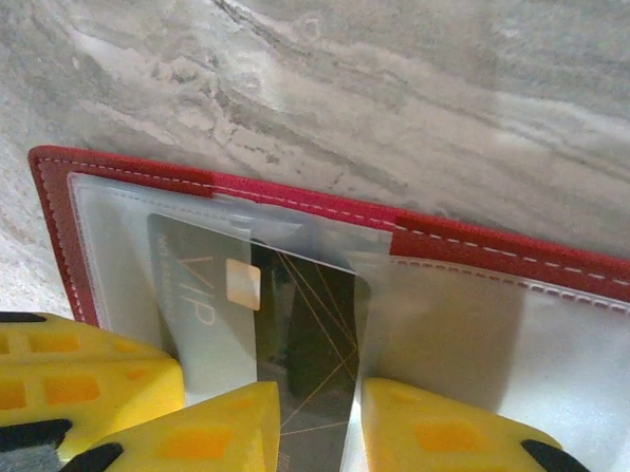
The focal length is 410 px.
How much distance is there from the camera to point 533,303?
6.7 centimetres

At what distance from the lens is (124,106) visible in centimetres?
10.1

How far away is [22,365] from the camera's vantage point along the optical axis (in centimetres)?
8.5

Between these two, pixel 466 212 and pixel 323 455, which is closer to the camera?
pixel 466 212

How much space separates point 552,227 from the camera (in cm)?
6.5

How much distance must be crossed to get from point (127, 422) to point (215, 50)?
3.10 inches

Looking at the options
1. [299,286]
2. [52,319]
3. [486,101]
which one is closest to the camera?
[486,101]

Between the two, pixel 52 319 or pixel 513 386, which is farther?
pixel 52 319

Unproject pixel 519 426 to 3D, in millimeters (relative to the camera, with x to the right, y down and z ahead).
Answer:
(34, 31, 67)

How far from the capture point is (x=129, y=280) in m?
0.113

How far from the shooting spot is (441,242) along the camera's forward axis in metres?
0.071

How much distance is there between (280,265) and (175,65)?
49 millimetres

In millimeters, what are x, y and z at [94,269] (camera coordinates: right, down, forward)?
(-64, 10, 119)

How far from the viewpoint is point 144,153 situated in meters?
0.104

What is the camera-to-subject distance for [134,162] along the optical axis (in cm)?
10.2

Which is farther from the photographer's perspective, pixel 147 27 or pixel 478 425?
pixel 147 27

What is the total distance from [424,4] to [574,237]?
0.141 feet

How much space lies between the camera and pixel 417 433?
69 millimetres

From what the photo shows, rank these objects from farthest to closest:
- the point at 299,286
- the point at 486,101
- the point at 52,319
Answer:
the point at 52,319
the point at 299,286
the point at 486,101

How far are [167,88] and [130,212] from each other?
3.2cm

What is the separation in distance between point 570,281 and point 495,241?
0.041ft

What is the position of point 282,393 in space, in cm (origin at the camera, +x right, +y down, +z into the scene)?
(-0.8, 3.8, 9.9)

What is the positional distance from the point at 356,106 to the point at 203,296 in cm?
5.7
